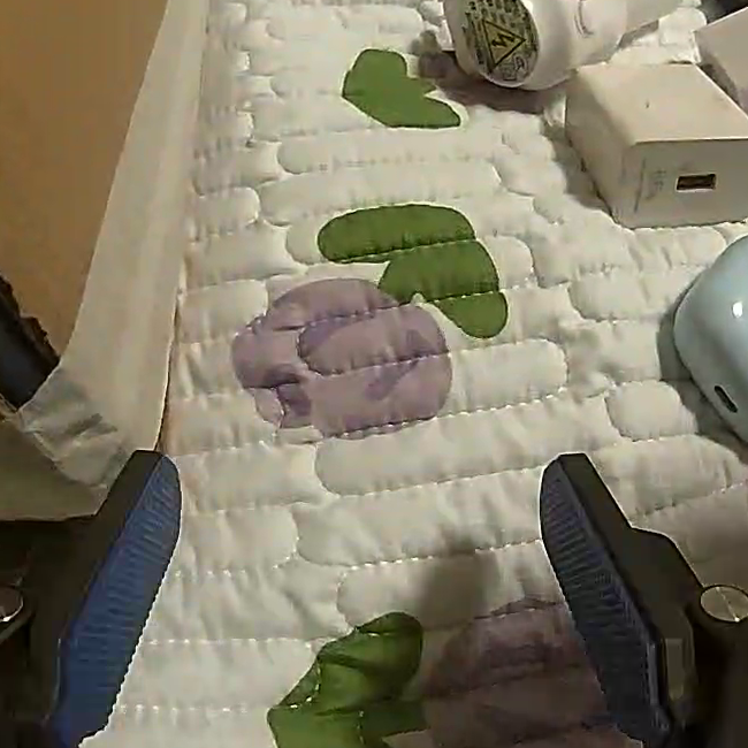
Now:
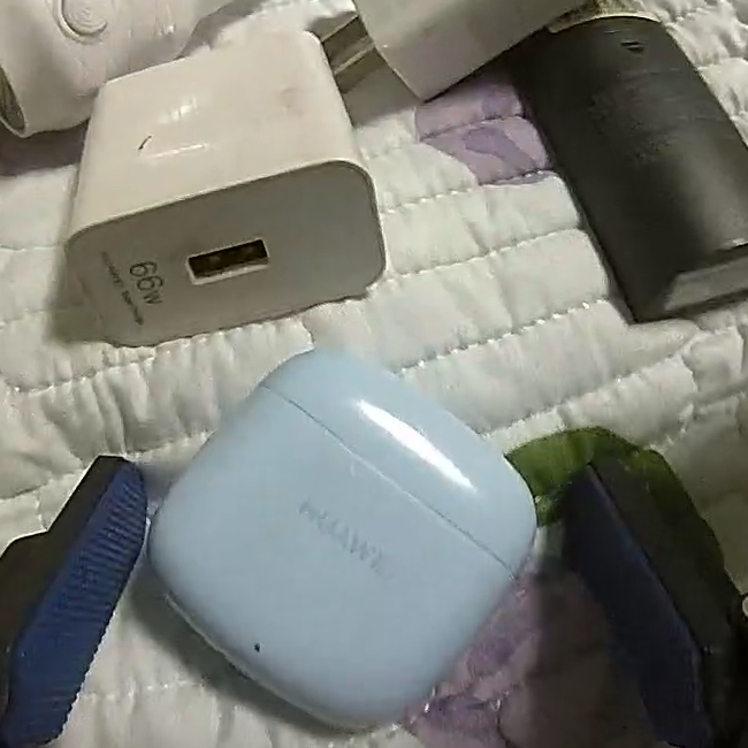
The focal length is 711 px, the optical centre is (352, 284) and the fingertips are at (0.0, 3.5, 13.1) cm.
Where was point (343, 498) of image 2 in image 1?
out of view
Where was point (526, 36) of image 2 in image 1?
out of view
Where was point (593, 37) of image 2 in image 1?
out of view
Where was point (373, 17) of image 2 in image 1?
[734, 69]
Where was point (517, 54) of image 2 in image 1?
out of view
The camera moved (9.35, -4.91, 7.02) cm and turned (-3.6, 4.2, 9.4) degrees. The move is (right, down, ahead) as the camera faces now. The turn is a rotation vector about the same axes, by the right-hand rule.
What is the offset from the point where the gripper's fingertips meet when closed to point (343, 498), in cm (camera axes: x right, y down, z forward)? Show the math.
Match in image 1: out of view, so can't triangulate
Estimated depth ≈ 9.0 cm
Right of the camera = (x − centre x) × depth ÷ focal length = (343 − 352) × 9.0 ÷ 711 = -0.1 cm
Down from the camera = (y − centre y) × depth ÷ focal length = (498 − 284) × 9.0 ÷ 711 = 2.7 cm
Offset = (right, down, depth) − fingertips = (-0.1, 2.7, 9.0) − (0.0, 3.5, 13.1) = (-0.1, -0.8, -4.1) cm
Would closing now pinch that exact spot? maybe
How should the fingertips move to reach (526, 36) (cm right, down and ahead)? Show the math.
Match in image 1: out of view, so can't triangulate
Estimated depth ≈ 14.2 cm
Right of the camera ≈ 3.7 cm
Down from the camera ≈ -5.3 cm
Offset = (right, down, depth) − fingertips = (3.7, -5.3, 14.2) − (0.0, 3.5, 13.1) = (3.7, -8.8, 1.1) cm
Would closing now pinch that exact spot? no
